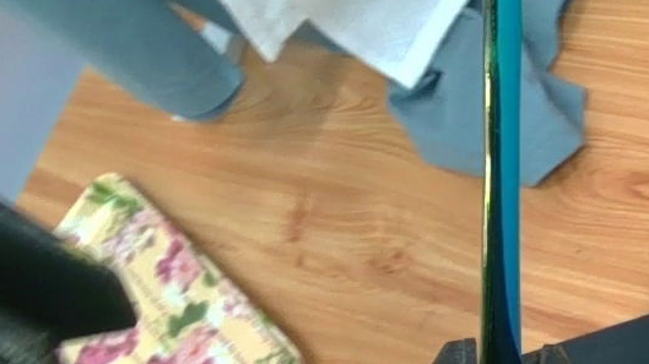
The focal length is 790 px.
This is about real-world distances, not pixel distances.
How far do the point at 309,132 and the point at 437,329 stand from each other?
199 mm

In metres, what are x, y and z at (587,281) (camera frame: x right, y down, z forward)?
(0.149, 0.056, 0.432)

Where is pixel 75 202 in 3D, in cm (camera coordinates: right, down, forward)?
(-19.7, 2.0, 70.4)

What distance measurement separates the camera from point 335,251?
1.799ft

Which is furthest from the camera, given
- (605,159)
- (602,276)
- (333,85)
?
(333,85)

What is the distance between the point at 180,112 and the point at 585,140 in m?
0.26

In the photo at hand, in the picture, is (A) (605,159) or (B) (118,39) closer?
(A) (605,159)

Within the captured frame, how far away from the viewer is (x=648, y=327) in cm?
39.9

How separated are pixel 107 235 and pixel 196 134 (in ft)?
0.36

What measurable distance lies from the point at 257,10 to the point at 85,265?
354mm

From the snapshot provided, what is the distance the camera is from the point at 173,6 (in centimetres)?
54.6

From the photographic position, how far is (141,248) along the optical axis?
655mm

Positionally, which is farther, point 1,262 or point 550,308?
point 550,308

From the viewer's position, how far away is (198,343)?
57.9cm

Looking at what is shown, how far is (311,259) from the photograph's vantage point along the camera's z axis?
558 millimetres

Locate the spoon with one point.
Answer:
(502,114)

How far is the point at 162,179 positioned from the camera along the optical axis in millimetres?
683

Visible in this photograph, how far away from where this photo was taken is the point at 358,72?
608mm
